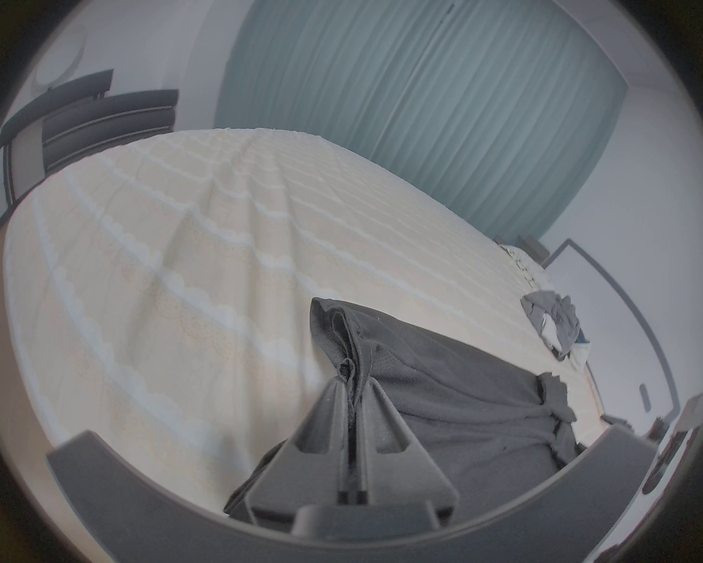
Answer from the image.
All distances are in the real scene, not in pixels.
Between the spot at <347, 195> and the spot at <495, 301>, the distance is 43.0 cm.
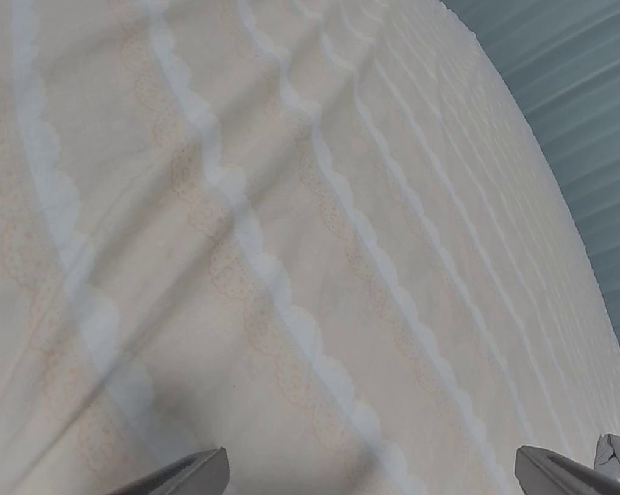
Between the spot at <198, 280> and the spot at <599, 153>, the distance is 162.8 cm.
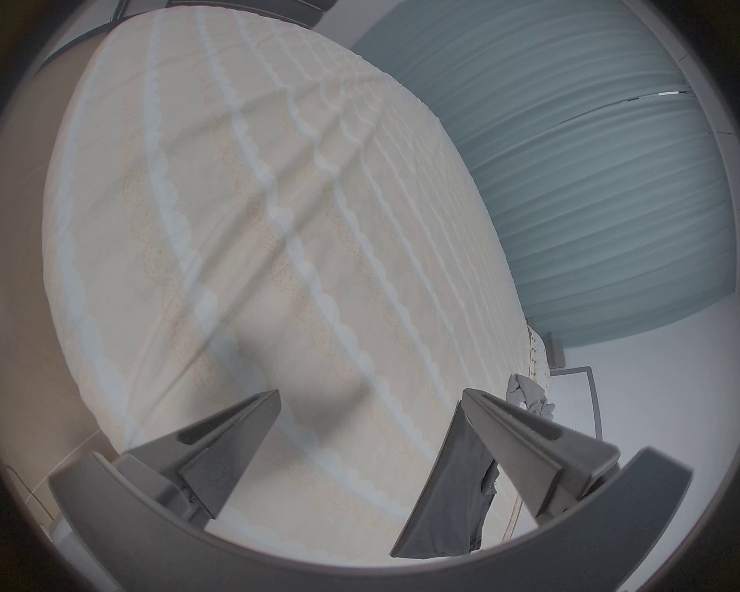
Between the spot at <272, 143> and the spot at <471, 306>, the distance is 41.2 cm.
